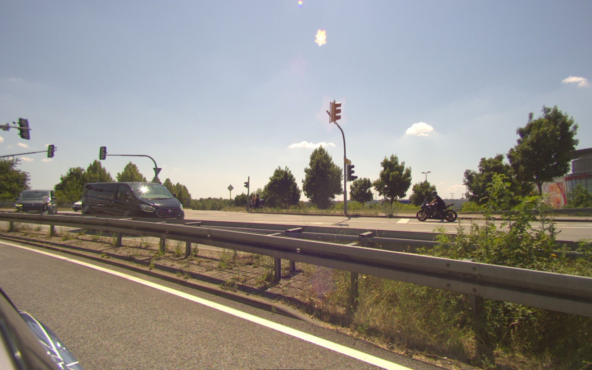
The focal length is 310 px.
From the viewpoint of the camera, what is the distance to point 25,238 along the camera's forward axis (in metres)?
9.90

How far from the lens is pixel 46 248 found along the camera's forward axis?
8128 millimetres

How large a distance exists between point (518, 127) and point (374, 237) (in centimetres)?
2165

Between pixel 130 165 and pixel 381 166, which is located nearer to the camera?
pixel 381 166

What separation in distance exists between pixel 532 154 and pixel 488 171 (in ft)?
28.3

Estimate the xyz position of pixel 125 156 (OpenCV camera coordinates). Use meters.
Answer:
(-17.19, -2.75, 31.83)

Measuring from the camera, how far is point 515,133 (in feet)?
79.2

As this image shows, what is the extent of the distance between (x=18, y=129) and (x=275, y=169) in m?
41.5

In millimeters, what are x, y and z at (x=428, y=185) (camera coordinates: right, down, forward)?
(20215, 273, 45340)

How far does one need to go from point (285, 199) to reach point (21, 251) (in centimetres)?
6404

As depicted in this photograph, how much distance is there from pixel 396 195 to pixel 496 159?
1173 centimetres

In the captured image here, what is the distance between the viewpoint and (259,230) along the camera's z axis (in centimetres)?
1241

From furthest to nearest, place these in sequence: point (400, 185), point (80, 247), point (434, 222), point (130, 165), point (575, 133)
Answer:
point (130, 165) → point (400, 185) → point (575, 133) → point (434, 222) → point (80, 247)

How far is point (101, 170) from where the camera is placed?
5442 cm

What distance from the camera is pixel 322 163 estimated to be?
38926mm

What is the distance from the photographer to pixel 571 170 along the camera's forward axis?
21484mm

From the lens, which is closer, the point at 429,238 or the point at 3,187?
the point at 429,238

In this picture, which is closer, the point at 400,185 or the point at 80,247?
the point at 80,247

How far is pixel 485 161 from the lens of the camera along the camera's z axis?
31.0 metres

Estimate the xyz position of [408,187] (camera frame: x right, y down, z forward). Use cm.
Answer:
(1451, 43, 3819)

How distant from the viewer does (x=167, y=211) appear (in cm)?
1245

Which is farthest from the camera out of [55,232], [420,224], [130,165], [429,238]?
[130,165]

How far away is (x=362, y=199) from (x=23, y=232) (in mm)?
48707
